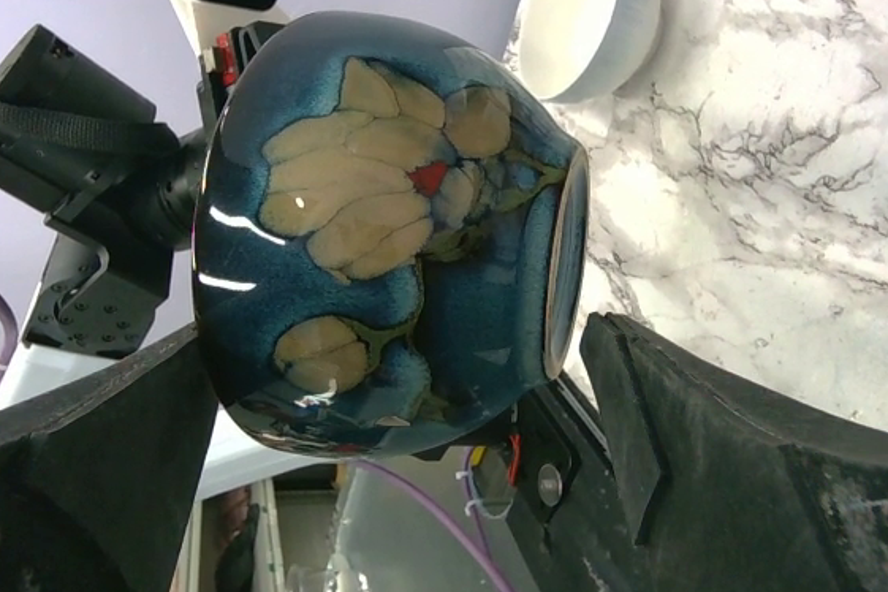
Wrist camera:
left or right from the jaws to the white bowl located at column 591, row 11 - Right
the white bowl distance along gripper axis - 34.4 cm
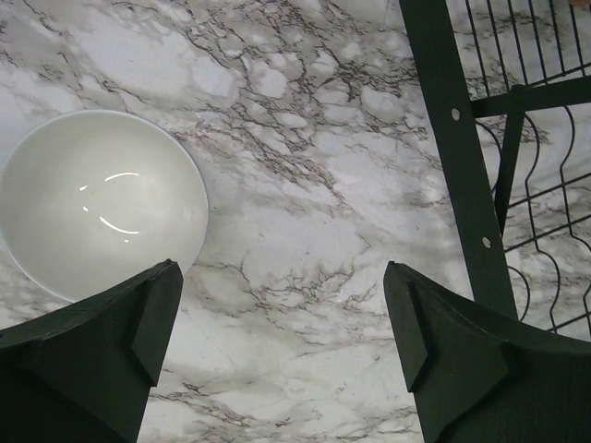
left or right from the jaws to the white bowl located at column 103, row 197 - Left
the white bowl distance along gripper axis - 10.4 cm
